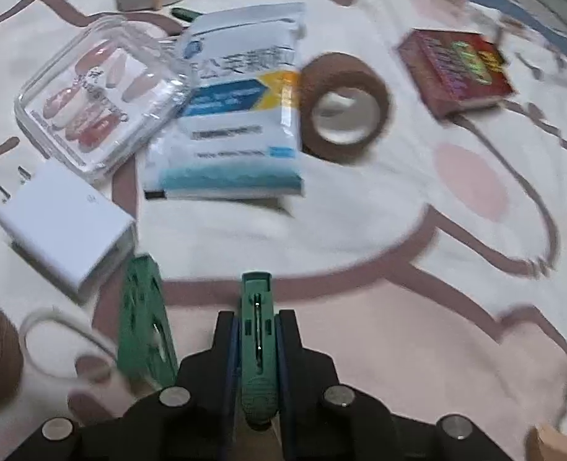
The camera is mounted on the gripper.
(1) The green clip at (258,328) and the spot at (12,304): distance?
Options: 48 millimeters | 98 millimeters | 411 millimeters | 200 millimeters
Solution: 98 millimeters
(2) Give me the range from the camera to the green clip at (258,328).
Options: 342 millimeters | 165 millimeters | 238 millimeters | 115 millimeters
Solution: 115 millimeters
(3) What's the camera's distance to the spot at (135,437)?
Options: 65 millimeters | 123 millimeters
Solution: 65 millimeters
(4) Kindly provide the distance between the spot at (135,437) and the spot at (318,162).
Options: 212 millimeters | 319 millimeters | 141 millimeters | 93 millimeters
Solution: 141 millimeters
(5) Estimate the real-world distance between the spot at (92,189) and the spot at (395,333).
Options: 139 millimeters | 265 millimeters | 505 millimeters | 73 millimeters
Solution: 139 millimeters
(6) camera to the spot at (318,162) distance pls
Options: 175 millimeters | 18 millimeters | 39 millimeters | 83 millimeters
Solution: 175 millimeters
